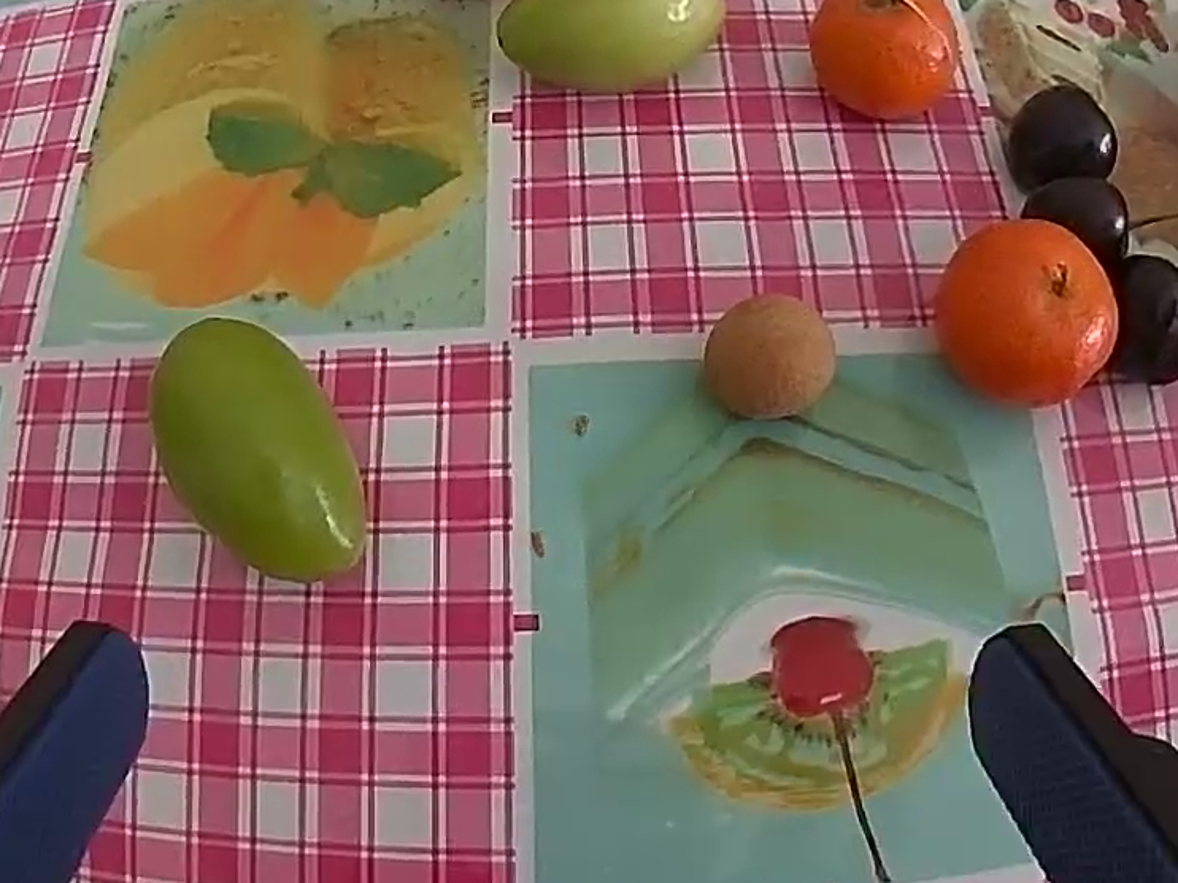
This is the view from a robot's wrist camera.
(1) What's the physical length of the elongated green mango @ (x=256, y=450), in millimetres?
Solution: At full length, the elongated green mango @ (x=256, y=450) measures close to 57 mm.
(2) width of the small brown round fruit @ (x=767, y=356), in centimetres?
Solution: For the small brown round fruit @ (x=767, y=356), the width is 2.7 cm.
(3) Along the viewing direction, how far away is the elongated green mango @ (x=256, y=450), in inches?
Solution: The elongated green mango @ (x=256, y=450) sits 6.9 in from the camera.
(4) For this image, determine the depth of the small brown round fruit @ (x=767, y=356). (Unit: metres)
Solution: From the lens, the small brown round fruit @ (x=767, y=356) is about 0.190 m away.
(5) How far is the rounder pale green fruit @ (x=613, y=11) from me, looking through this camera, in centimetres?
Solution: The z-distance from the camera to the rounder pale green fruit @ (x=613, y=11) is 21.5 cm.
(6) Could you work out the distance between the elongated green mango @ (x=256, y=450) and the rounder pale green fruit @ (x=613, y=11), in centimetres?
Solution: The real-world distance between the elongated green mango @ (x=256, y=450) and the rounder pale green fruit @ (x=613, y=11) is approximately 12.5 cm.
